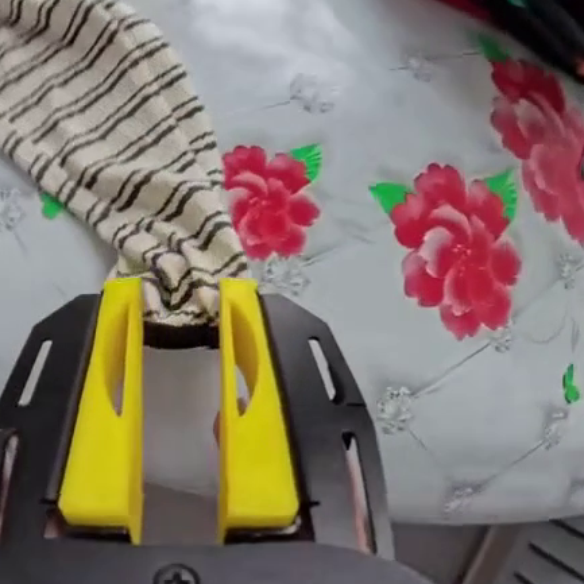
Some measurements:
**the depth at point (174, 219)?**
about 186 millimeters

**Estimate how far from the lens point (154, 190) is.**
about 184 millimeters

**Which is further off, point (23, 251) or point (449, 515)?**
point (449, 515)

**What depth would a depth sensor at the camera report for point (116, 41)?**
about 186 millimeters

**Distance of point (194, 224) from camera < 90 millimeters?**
no

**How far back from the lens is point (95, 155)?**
about 183 millimeters

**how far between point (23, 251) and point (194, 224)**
about 99 millimeters

